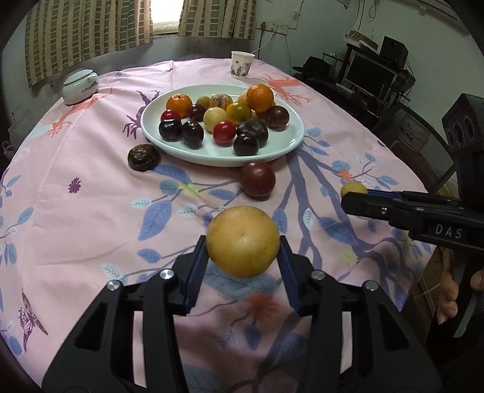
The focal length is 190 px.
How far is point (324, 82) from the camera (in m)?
0.967
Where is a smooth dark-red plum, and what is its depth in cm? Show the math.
Location: (258, 179)
Edges: (253, 161), (262, 198)
Size in the image = √((262 − 253)² + (198 − 161)²) = 38 px
Real size ≈ 3.9 cm
Distance from the camera = focal length × real size / size in the image = 190 × 3.9 / 38 = 19.5 cm
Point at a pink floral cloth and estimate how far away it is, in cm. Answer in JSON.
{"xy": [91, 212], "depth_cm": 15.8}
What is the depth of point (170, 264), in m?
0.142
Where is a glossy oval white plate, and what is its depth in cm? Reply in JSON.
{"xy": [272, 154], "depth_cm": 20.2}
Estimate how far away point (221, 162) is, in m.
0.191
